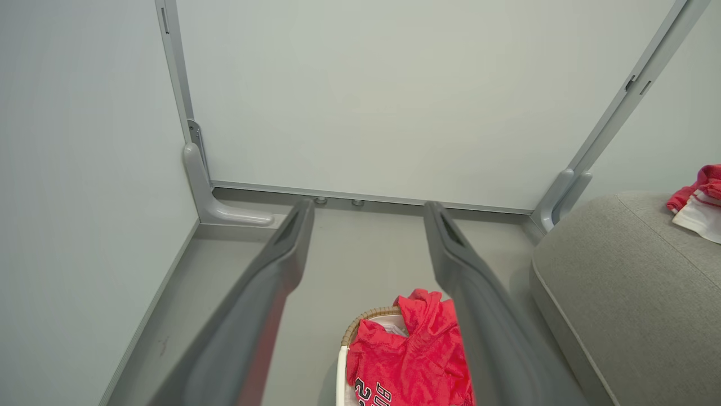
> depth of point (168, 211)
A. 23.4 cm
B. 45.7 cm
B. 45.7 cm
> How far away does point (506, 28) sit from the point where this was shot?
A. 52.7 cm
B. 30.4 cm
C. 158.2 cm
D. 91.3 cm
A. 52.7 cm
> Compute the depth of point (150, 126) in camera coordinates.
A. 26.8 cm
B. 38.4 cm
B. 38.4 cm
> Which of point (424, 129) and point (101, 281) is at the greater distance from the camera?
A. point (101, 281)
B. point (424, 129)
B. point (424, 129)
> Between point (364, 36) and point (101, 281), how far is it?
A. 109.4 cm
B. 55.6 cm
B. 55.6 cm
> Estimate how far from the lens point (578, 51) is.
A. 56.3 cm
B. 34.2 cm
A. 56.3 cm
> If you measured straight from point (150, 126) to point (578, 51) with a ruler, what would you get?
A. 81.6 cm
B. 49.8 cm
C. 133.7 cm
A. 81.6 cm
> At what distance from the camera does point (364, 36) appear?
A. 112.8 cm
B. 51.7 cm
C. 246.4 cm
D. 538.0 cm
B. 51.7 cm
